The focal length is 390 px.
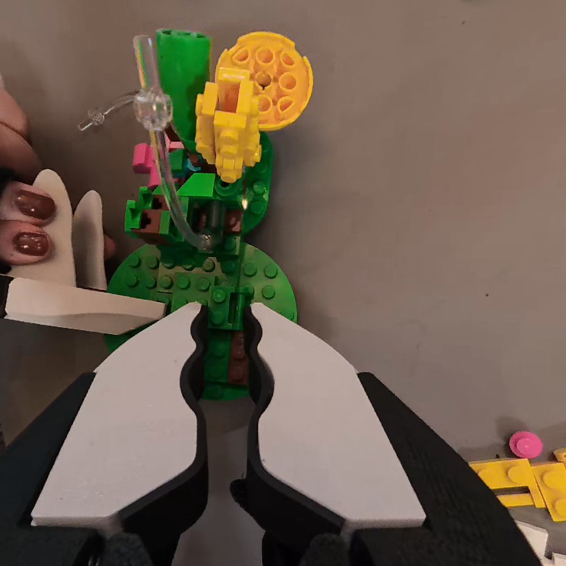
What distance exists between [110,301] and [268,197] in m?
0.071

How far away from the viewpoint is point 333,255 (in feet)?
0.512

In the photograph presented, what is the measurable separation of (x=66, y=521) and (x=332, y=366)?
0.066m

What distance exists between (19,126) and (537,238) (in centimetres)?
19.9

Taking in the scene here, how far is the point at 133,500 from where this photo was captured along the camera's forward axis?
5.9 centimetres

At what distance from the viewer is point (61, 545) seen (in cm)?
5.1

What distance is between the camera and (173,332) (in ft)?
0.345

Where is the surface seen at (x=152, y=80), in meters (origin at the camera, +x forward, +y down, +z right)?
(0.088, -0.043, -0.029)

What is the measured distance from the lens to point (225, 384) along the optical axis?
0.146 metres

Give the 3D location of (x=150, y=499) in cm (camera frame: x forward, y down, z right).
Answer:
(5.9, 3.7, -2.2)

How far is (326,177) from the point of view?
0.527 ft

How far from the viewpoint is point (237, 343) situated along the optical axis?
0.476 feet

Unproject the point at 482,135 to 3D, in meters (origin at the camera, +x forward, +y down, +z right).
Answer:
(0.143, -0.045, 0.061)

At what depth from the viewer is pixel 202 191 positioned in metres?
0.129

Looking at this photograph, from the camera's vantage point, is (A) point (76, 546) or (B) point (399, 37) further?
(B) point (399, 37)

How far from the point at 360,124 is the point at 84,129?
14.7 cm

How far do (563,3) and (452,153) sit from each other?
1.84 inches

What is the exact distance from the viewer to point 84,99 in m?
0.216

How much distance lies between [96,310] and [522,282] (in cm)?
14.0
